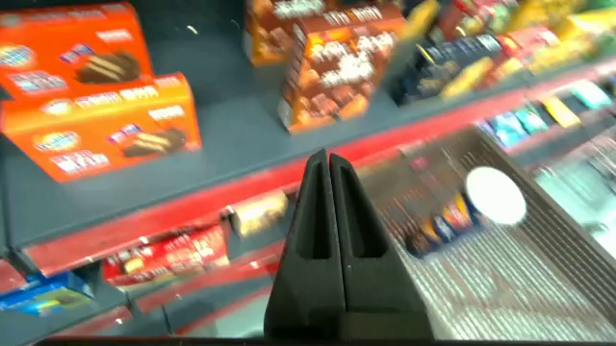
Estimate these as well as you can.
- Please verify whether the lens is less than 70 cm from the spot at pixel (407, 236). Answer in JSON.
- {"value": true}
